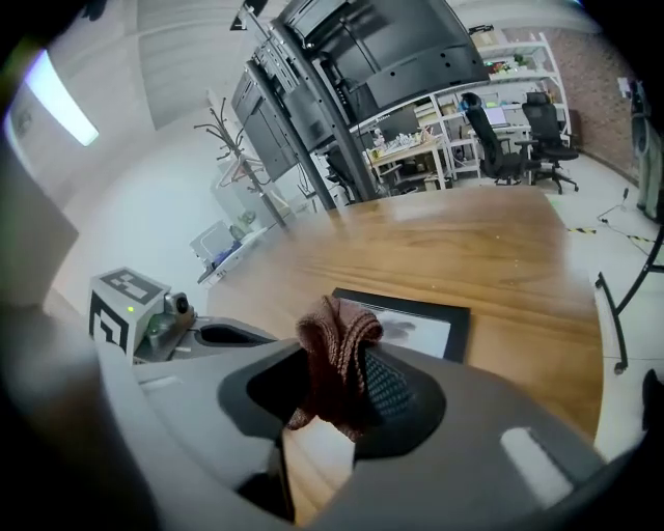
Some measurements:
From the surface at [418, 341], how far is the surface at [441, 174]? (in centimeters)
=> Straight line: 205.7 cm.
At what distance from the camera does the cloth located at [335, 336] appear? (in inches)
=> Looks like 3.4 in.
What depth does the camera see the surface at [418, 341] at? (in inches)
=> Approximately 4.5 in.
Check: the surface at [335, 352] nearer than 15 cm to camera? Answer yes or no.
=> Yes
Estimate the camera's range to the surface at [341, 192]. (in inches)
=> Looks like 118.0 in.
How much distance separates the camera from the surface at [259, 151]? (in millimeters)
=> 832 mm from the camera.
